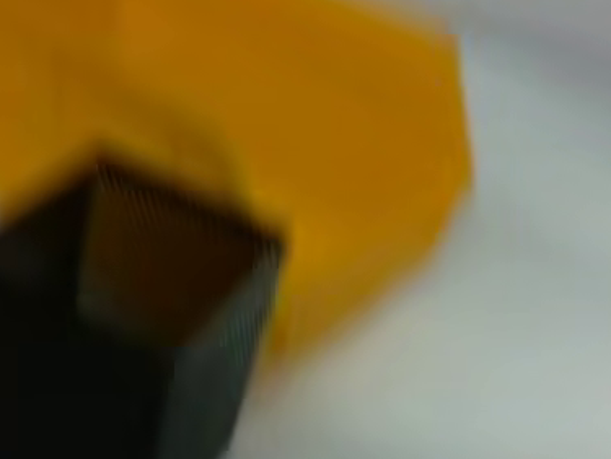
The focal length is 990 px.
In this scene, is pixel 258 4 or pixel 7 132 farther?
pixel 258 4

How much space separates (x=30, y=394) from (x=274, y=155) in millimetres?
265

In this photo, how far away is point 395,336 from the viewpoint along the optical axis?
0.45 meters

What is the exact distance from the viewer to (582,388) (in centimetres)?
45.1

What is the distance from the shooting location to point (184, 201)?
327 mm

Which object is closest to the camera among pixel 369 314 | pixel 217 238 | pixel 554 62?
pixel 217 238

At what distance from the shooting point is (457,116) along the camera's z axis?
1.526 ft

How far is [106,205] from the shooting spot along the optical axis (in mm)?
337

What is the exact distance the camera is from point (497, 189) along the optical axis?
59.1cm

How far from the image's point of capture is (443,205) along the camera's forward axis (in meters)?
0.47

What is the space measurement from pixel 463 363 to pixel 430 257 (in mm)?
71

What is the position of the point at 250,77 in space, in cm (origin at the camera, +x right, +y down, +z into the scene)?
(-2.9, -7.8, 51.4)

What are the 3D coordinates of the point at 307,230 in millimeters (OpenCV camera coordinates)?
(1, 0, 503)

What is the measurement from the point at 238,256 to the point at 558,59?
0.47 meters

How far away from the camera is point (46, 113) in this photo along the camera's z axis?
40.0 centimetres

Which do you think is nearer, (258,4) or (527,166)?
(258,4)

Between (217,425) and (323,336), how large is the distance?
0.10 m

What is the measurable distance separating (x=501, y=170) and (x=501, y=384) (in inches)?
8.01

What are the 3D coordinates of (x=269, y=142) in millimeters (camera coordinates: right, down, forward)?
(-19, -45, 519)

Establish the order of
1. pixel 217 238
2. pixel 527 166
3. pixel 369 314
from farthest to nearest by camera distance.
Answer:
pixel 527 166 > pixel 369 314 > pixel 217 238

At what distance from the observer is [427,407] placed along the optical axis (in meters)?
0.42

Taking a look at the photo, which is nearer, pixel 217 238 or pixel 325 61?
pixel 217 238

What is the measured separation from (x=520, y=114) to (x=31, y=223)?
44.4 cm
